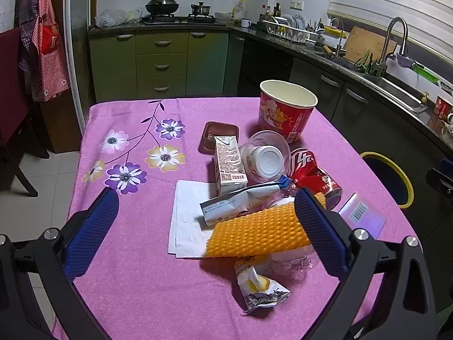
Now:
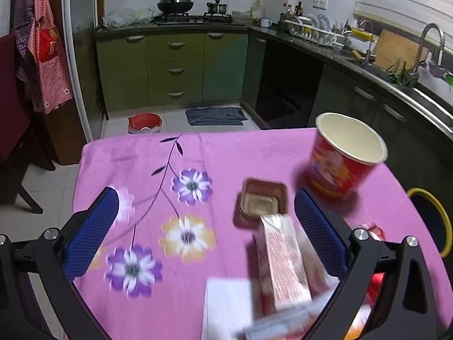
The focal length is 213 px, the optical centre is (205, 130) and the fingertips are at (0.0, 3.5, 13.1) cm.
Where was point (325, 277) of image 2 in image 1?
[257, 167]
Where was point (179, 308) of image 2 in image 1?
[157, 198]
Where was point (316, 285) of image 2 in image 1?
[253, 176]
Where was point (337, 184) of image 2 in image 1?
[278, 126]
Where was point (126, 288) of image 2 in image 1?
[119, 187]
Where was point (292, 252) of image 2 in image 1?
[234, 155]
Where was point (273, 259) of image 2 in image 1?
[221, 157]
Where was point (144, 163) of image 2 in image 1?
[136, 116]
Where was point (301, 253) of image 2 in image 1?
[240, 155]
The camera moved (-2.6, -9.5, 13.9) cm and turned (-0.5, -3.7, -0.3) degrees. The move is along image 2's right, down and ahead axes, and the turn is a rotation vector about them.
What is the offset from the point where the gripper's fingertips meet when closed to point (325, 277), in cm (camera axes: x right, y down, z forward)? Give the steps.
Match in image 1: (257, 167)
Lens distortion: too large to triangulate
Estimated depth ≈ 14.6 cm
Right of the camera ≈ 11.8 cm
Down from the camera ≈ 14.3 cm
Offset = (right, down, depth) − fingertips = (11.8, 14.3, 14.6) − (0.0, 3.5, 13.1) = (11.8, 10.8, 1.5) cm
Between the fingers? no
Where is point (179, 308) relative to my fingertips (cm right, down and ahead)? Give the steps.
Match in image 1: (157, 198)
Lens distortion: too large to triangulate
Estimated depth ≈ 17.3 cm
Right of the camera ≈ -2.9 cm
Down from the camera ≈ 19.6 cm
Offset = (right, down, depth) − fingertips = (-2.9, 19.6, 17.3) − (0.0, 3.5, 13.1) = (-2.9, 16.1, 4.2) cm
Between the fingers? no
